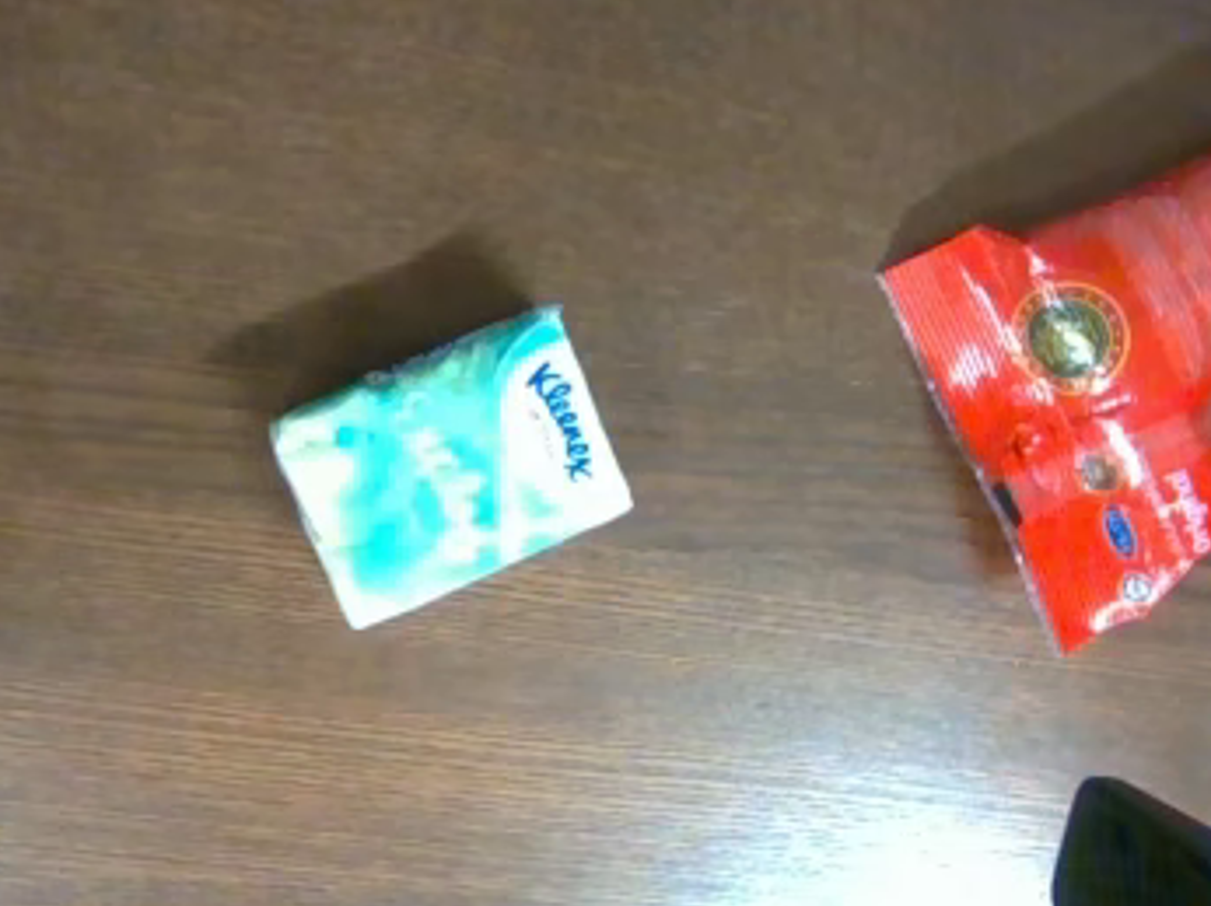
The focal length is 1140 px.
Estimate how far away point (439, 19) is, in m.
0.28
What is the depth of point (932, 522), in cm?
31.5
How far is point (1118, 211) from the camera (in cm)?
29.4
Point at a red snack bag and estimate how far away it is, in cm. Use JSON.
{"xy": [1181, 355], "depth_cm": 29.1}
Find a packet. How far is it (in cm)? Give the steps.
Position in the image: (449, 463)
Edges: (309, 527), (593, 408)
Size in the image = √((593 − 309)² + (527 − 408)²) = 308 px
True size ≈ 7.2 cm
Depth = focal length × true size / size in the image = 1140 × 7.2 / 308 = 26.6 cm
